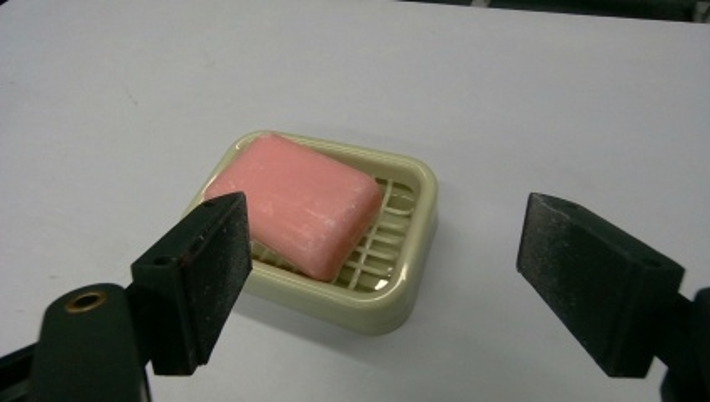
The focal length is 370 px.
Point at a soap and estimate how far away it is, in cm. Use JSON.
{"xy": [313, 198], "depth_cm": 16.7}
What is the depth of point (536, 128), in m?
0.229
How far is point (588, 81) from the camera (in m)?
0.245
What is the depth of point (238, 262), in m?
0.090
